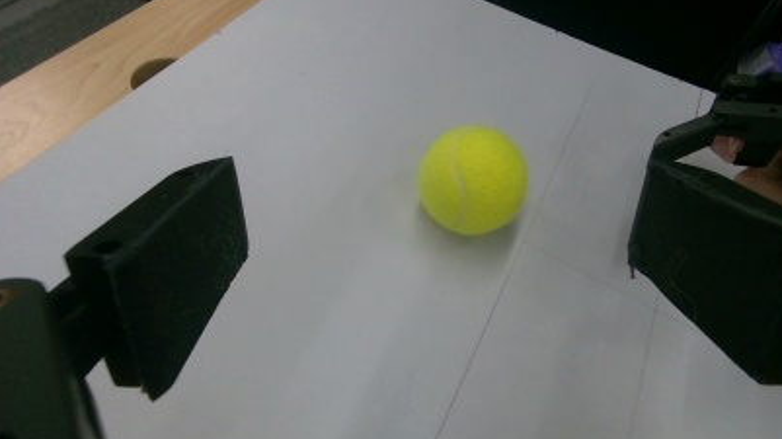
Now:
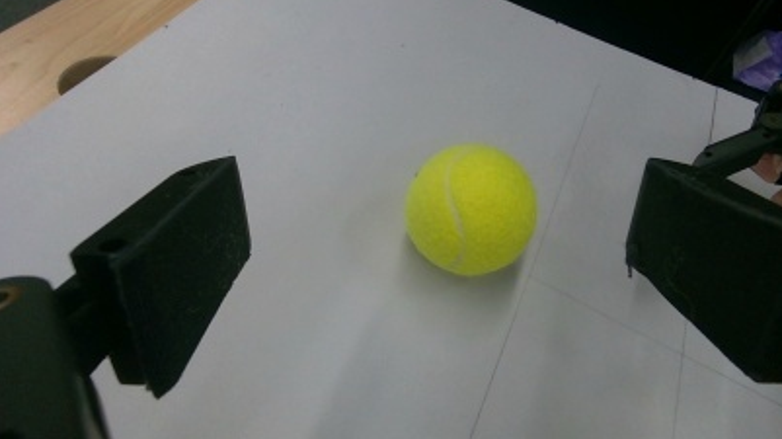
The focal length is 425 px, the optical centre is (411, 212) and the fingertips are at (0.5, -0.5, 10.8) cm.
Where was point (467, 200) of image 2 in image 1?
[468, 167]
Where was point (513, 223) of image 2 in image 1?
[506, 187]
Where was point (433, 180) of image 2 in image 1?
[441, 152]
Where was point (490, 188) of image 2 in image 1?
[487, 158]
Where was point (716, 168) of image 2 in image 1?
[680, 146]
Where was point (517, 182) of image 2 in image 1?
[510, 154]
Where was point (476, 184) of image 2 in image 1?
[476, 155]
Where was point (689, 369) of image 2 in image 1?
[660, 322]
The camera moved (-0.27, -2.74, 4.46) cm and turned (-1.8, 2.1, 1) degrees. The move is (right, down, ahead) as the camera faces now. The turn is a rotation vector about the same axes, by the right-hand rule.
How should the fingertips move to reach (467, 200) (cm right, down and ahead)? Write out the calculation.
Same point in image 1: (468, 167)
Lens distortion: small
Corrected for the turn = (468, 167) rotated by (1.8, -2.1, -1) degrees = (451, 153)
Shift in y = 153 - 200 = -47 px
Pixels from centre = 153 - 212 = -59 px
Depth = (focal length * move down - pixels from centre * move ahead) / shift = (425 * (-2.74) - (-59) * 4.46) / (-47) = (-1164.5 - (-263.14)) / (-47) = -901.36 / (-47) = 19.2 cm
Right of the camera = (x - centre x) * depth / focal length = (467 - 411) * 19.2 / 425 = 2.5 cm
Down from the camera = (y - centre y) * depth / focal length = (200 - 212) * 19.2 / 425 = -0.5 cm
Offset = (right, down, depth) - fingertips = (2.5, -0.5, 19.2) - (0.5, -0.5, 10.8) = (2.0, 0.0, 8.4) cm
Between the fingers? no
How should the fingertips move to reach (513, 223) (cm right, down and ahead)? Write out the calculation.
Same point in image 1: (506, 187)
Lens distortion: small
Corrected for the turn = (506, 187) rotated by (1.8, -2.1, -1) degrees = (489, 172)
Shift in y = 172 - 223 = -51 px
Pixels from centre = 172 - 212 = -40 px
Depth = (focal length * move down - pixels from centre * move ahead) / shift = (425 * (-2.74) - (-40) * 4.46) / (-51) = (-1164.5 - (-178.4)) / (-51) = -986.1 / (-51) = 19.3 cm
Right of the camera = (x - centre x) * depth / focal length = (513 - 411) * 19.3 / 425 = 4.6 cm
Down from the camera = (y - centre y) * depth / focal length = (223 - 212) * 19.3 / 425 = 0.5 cm
Offset = (right, down, depth) - fingertips = (4.6, 0.5, 19.3) - (0.5, -0.5, 10.8) = (4.1, 1.0, 8.5) cm
Between the fingers? no
